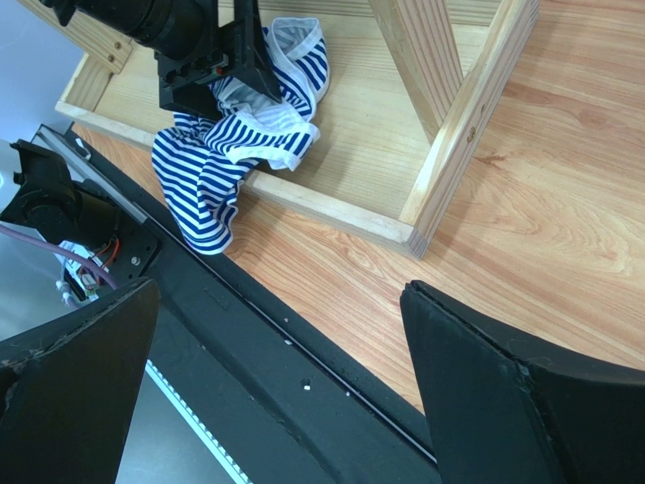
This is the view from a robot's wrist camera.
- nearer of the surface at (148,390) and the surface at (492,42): the surface at (492,42)
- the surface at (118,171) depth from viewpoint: 58.4 cm
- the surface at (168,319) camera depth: 46.2 cm
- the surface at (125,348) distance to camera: 11.6 cm
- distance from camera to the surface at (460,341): 10.2 cm
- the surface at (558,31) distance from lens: 38.2 cm
